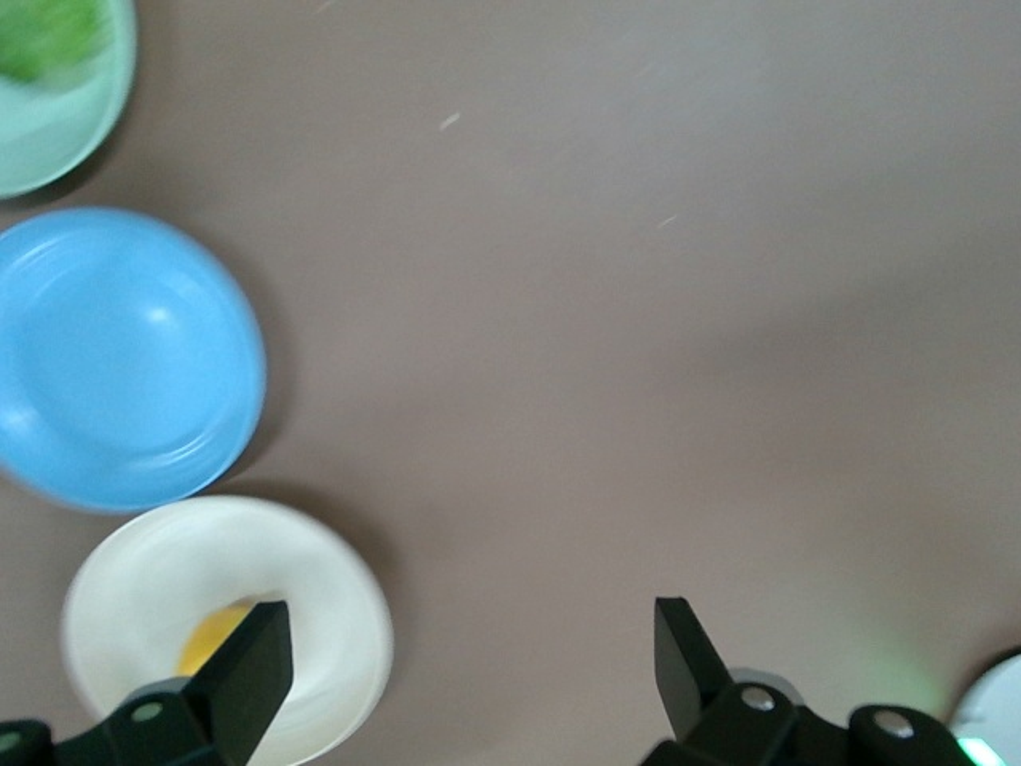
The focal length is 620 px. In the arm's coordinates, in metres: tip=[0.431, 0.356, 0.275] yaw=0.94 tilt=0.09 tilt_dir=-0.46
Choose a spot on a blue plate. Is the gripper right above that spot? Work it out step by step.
Blue plate: at (133, 359)
Going straight down, the gripper lands at: (489, 390)
Offset right in the picture ≈ -0.238 m
Offset up in the picture ≈ 0.029 m
Picture right, in the arm's axes = (cos(yaw), sin(yaw)) = (cos(0.94), sin(0.94)) = (0.590, 0.808)
Picture up, in the arm's axes = (-sin(yaw), cos(yaw)) = (-0.808, 0.590)
Move = offset right × picture right + offset up × picture up = -0.238 × (0.590, 0.808) + 0.029 × (-0.808, 0.590) = (-0.164, -0.175) m
New position = tip + move = (0.431, 0.356) + (-0.164, -0.175) = (0.267, 0.181) m
Distance to move = √((-0.164)² + (-0.175)²) = 0.240 m
Lined up (within 0.02 m)? 0.240 ≥ 0.02, so no
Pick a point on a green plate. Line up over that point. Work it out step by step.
Green plate: at (51, 126)
Going straight down, the gripper lands at: (489, 390)
Offset right in the picture ≈ -0.264 m
Offset up in the picture ≈ 0.175 m
Picture right, in the arm's axes = (cos(yaw), sin(yaw)) = (cos(0.94), sin(0.94)) = (0.590, 0.808)
Picture up, in the arm's axes = (-sin(yaw), cos(yaw)) = (-0.808, 0.590)
Move = offset right × picture right + offset up × picture up = -0.264 × (0.590, 0.808) + 0.175 × (-0.808, 0.590) = (-0.297, -0.110) m
New position = tip + move = (0.431, 0.356) + (-0.297, -0.110) = (0.134, 0.246) m
Distance to move = √((-0.297)² + (-0.110)²) = 0.317 m
Lined up already (within 0.02 m)? 0.317 ≥ 0.02, so no
